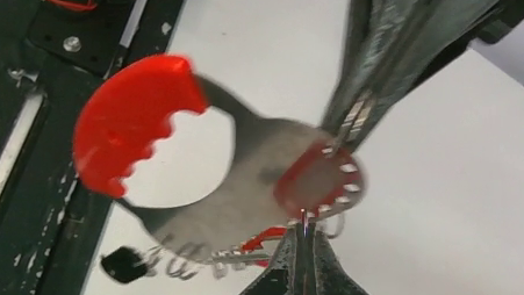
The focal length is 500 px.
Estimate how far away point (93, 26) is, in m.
0.461
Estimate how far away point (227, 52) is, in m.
0.552
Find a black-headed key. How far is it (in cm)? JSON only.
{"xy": [121, 265], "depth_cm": 43.0}
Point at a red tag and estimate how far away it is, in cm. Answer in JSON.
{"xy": [320, 180], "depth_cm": 15.5}
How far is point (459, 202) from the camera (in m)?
0.713
